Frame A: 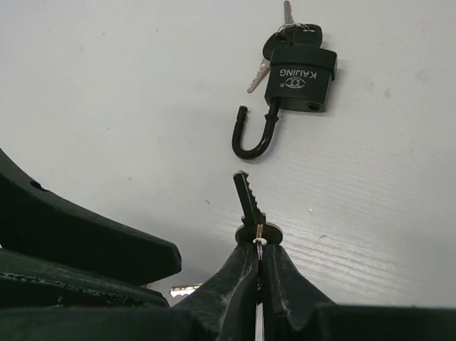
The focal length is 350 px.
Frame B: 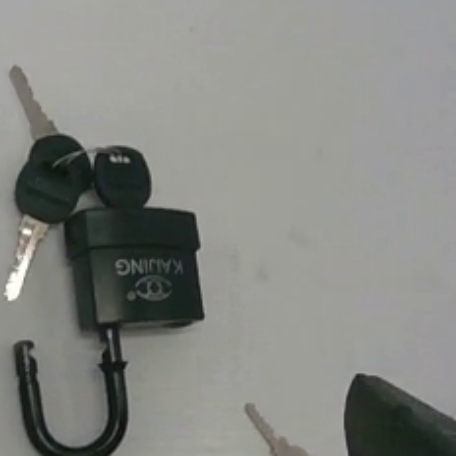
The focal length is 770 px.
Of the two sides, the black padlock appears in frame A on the right.
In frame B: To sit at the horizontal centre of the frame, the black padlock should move right.
